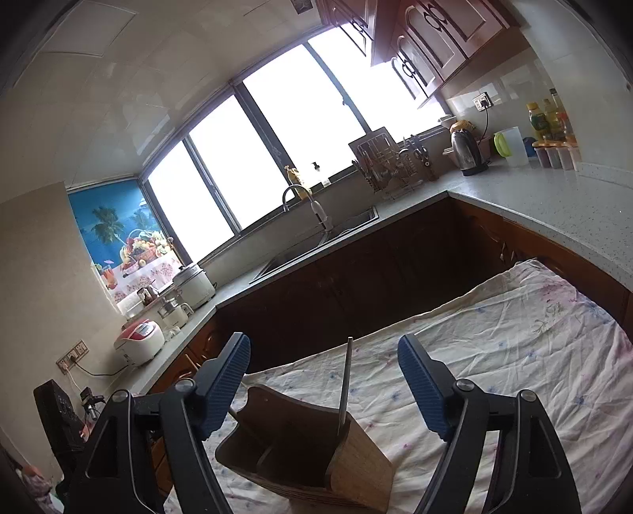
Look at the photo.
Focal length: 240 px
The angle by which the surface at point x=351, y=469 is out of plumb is 0 degrees.
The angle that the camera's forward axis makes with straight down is 74 degrees.
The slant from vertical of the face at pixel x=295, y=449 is 39 degrees.
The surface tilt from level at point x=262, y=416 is 75 degrees.
